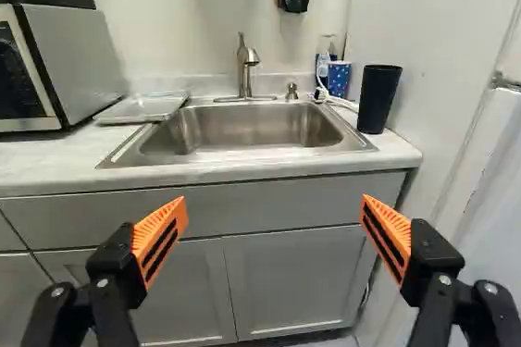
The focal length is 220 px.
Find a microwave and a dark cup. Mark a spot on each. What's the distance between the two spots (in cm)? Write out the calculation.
Microwave: pixel (43, 70), depth ≈ 52.8 cm
Dark cup: pixel (380, 78), depth ≈ 52.5 cm
Difference across the image ≈ 81.7 cm
Depth difference = 52.8 - 52.5 = 0.3 cm
Total distance = sqrt(difference across the image^2 + depth difference^2) = sqrt(81.7^2 + 0.3^2) = 81.7 cm
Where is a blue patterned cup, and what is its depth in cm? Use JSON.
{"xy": [340, 68], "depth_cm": 82.6}
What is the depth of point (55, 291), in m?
0.099
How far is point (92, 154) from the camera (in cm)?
51.7
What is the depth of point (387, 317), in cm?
66.3
